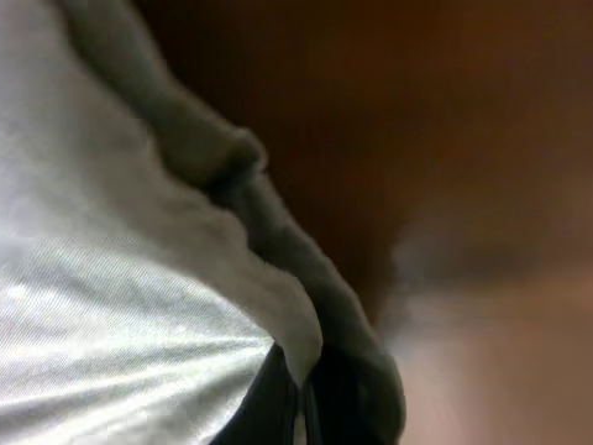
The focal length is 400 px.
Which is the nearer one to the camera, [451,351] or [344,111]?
[344,111]

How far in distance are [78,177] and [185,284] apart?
0.029 metres

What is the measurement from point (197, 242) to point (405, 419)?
7.5cm

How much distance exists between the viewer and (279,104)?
0.212ft

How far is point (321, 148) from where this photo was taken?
0.068 meters

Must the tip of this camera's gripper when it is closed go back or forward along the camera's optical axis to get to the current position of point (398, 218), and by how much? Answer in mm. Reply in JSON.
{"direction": "back", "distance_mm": 22}

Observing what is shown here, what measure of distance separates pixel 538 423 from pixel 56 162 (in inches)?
4.99

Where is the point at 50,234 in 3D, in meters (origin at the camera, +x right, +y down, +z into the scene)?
(-0.050, 0.002, 0.081)

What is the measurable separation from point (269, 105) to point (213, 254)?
31 millimetres

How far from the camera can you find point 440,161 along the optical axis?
0.066m

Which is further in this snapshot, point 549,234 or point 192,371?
point 192,371

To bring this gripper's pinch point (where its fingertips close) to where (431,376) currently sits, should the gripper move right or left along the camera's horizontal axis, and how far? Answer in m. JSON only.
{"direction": "right", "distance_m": 0.032}

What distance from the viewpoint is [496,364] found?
0.092 metres

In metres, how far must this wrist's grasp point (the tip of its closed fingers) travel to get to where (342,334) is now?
0.015

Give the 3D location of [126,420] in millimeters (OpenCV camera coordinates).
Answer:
(-49, 57, 115)

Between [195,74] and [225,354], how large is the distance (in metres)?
0.062

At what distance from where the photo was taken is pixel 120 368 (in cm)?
10.1

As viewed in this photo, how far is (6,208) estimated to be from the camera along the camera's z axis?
7.9 cm

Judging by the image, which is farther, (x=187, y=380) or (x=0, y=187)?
(x=187, y=380)

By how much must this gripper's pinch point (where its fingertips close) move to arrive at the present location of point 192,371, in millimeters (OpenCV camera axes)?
(-27, 2, 4)

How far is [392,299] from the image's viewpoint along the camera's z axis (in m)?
0.085

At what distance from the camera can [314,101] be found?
6.4 centimetres

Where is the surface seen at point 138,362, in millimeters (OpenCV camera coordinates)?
(-39, 35, 99)

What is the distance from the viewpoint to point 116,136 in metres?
0.069

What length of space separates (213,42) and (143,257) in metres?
0.044
